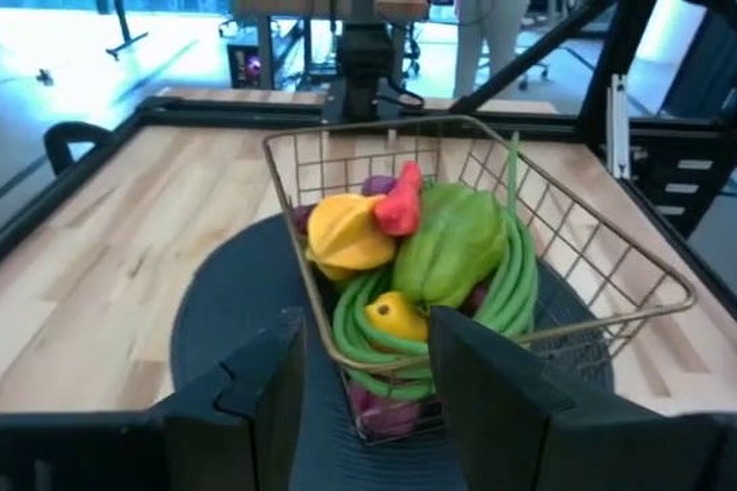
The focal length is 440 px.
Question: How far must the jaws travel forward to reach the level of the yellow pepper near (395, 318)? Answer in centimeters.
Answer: Around 16.5 centimetres

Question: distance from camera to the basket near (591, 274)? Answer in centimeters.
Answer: Around 45.5 centimetres

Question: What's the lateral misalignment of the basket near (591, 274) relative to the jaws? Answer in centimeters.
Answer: 26.5 centimetres right

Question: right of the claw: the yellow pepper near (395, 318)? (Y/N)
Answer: Y

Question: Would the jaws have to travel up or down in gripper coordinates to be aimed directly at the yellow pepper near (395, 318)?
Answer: Down

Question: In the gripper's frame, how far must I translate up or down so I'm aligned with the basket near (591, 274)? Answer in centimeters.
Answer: 12.4 centimetres down

